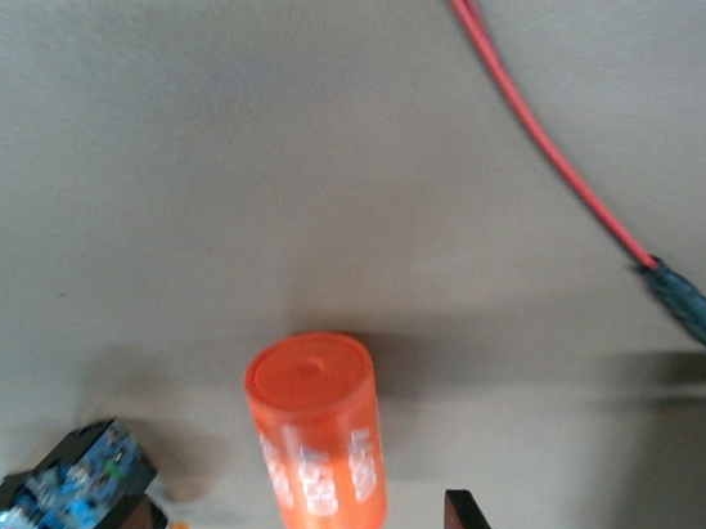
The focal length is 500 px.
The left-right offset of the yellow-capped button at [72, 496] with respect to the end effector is 10.4cm left.
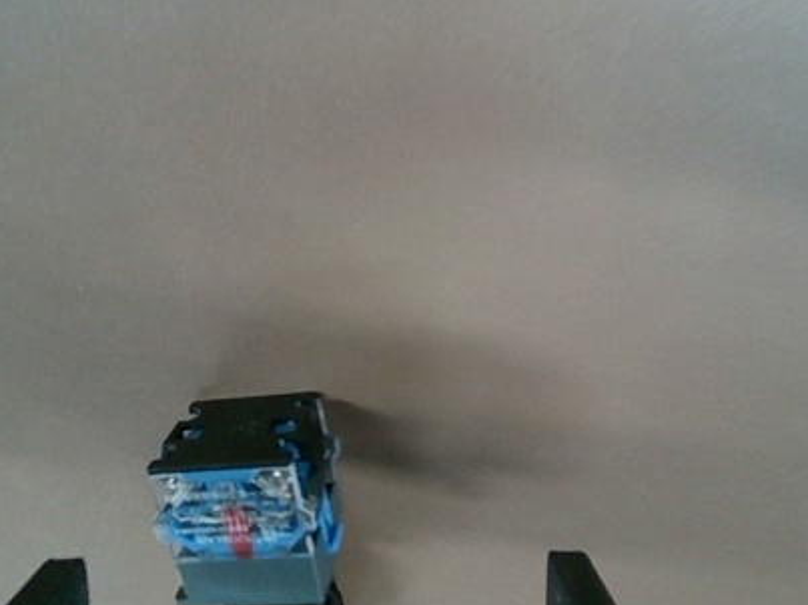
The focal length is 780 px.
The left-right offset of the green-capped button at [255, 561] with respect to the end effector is 1.5cm left.
